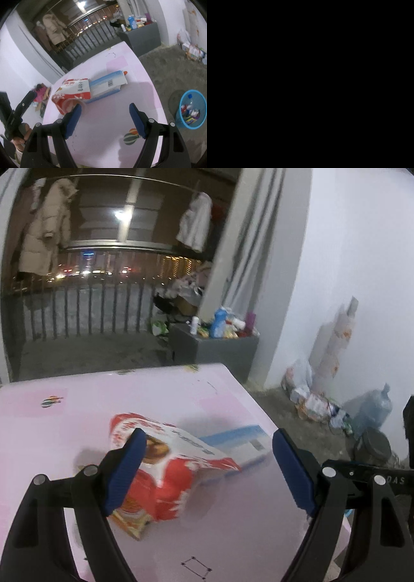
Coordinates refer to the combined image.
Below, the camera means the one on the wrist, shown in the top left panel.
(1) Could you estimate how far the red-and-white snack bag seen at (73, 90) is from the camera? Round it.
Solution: Roughly 24 centimeters from the viewpoint.
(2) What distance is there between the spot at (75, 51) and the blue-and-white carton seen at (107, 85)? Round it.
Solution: That's roughly 236 centimeters.
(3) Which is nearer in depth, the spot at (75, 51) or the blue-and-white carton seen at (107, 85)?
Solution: Pretty sure it's the blue-and-white carton seen at (107, 85).
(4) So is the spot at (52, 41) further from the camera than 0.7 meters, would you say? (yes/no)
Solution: Yes.
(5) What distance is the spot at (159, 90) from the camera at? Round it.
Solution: 60 centimeters or so.
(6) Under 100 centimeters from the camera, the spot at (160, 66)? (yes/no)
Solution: Yes.
